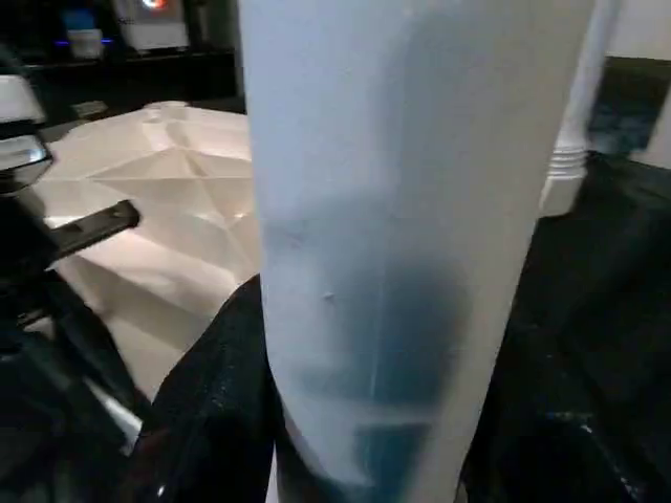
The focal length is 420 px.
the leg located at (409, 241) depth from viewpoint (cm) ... 5.1
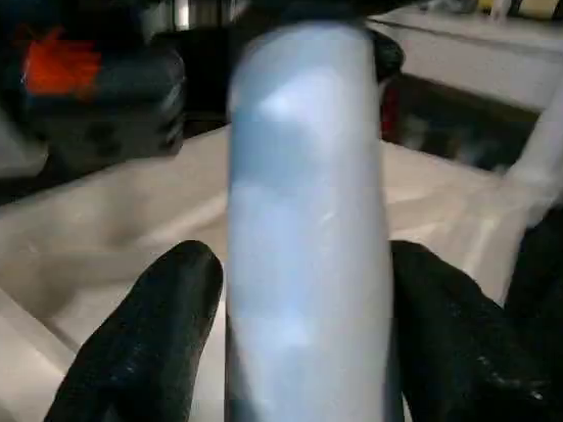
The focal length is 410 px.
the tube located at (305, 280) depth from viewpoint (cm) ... 8.2
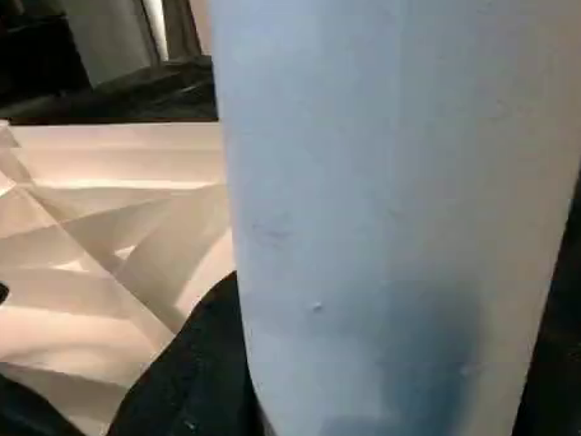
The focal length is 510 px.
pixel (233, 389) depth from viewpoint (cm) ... 7.1
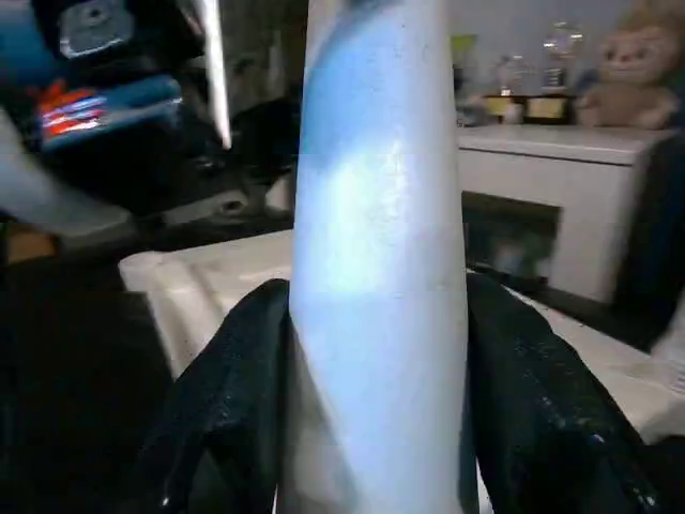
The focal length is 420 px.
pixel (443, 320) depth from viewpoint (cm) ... 8.4
